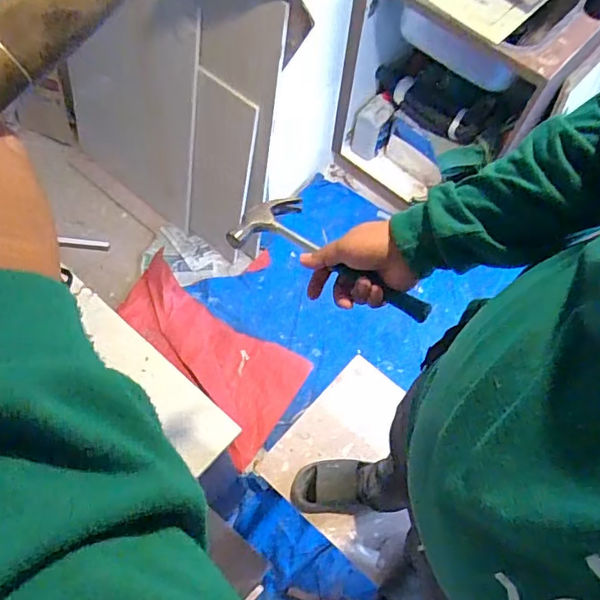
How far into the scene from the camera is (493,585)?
28.9cm

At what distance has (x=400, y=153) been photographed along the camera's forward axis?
6.885 ft

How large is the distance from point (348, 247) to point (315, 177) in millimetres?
1738

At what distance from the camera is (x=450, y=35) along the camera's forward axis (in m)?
1.498

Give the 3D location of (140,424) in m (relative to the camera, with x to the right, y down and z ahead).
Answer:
(-0.045, 0.035, 0.142)

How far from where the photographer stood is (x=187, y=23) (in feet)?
4.784

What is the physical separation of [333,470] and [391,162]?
140.1 cm

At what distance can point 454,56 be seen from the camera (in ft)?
4.890

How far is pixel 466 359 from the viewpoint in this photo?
358mm

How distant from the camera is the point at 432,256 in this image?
521 millimetres

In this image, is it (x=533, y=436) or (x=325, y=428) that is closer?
(x=533, y=436)

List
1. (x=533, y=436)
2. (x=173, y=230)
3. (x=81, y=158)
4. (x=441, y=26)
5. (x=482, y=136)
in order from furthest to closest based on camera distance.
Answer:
(x=81, y=158)
(x=173, y=230)
(x=482, y=136)
(x=441, y=26)
(x=533, y=436)

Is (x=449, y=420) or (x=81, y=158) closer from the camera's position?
(x=449, y=420)

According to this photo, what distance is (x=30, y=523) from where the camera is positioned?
10.3 centimetres

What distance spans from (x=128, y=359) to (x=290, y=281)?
1130 millimetres

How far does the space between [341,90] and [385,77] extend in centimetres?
24.0

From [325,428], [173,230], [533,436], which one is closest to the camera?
[533,436]

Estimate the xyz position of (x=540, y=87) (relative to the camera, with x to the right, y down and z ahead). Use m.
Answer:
(0.678, -0.594, 1.485)

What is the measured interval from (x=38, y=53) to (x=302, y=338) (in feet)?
5.913

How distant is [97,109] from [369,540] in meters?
1.403

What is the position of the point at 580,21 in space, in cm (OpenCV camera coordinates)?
(80.2, -79.3, 152.1)

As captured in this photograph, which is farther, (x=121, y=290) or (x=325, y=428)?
(x=121, y=290)

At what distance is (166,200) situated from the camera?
1899 mm
